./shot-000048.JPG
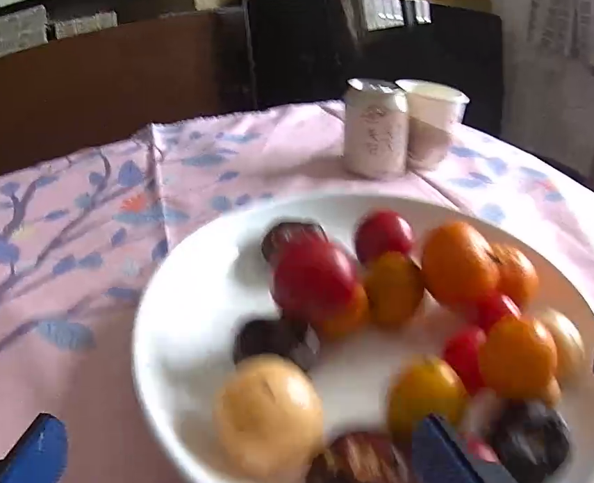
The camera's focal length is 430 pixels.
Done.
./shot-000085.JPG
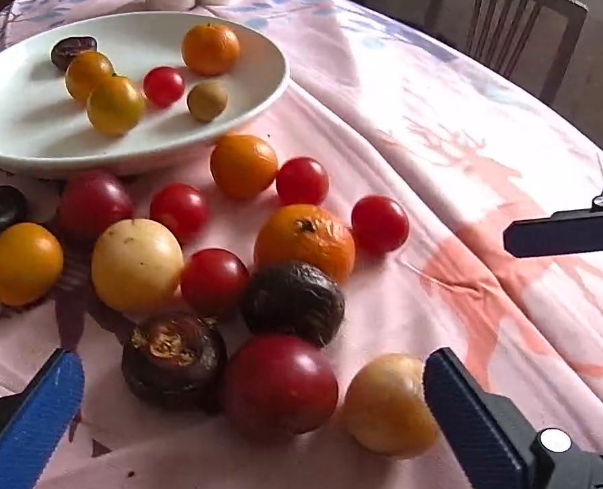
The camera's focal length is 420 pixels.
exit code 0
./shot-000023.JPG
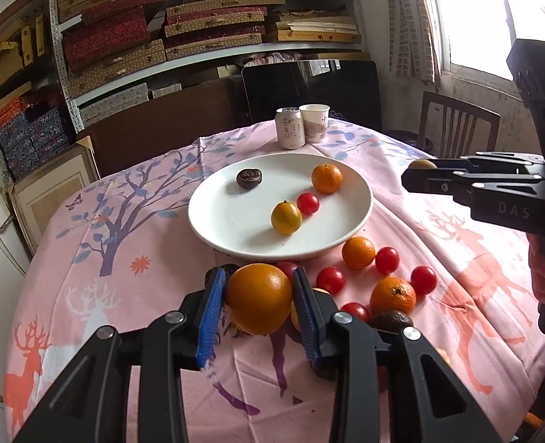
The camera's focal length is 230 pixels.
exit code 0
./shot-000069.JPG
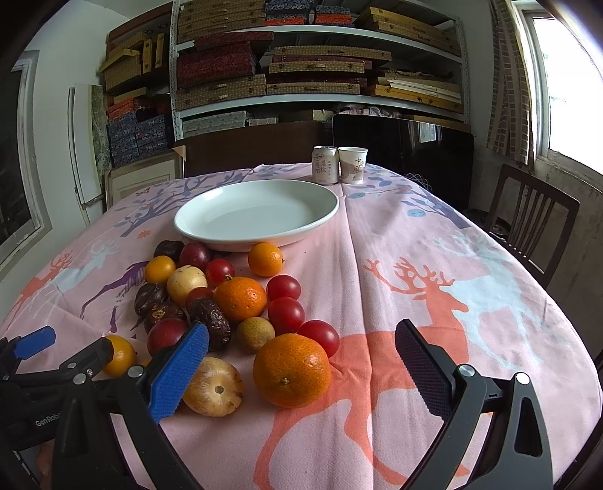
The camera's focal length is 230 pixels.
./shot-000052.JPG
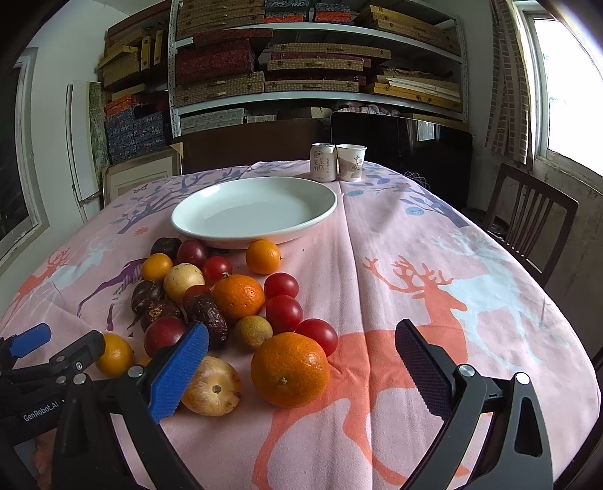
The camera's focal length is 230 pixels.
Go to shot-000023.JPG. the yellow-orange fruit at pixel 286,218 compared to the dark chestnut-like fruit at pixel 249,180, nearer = The yellow-orange fruit
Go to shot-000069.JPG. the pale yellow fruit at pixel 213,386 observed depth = 4 inches
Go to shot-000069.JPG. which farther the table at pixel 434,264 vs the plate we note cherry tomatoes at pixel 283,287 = The table
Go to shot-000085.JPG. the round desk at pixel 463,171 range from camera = 11 inches
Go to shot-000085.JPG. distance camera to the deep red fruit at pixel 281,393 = 5 inches
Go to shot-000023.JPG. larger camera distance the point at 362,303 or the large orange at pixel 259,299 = The point at 362,303
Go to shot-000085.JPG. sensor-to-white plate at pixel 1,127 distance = 9 inches
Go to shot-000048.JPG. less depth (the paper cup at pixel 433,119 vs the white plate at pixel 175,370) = The white plate
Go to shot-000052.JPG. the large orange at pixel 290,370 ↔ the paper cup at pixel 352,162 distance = 19 inches
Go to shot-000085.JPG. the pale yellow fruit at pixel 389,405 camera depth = 5 inches
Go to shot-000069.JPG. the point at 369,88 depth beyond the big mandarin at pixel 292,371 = 37 inches
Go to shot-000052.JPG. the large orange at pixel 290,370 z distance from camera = 4 inches
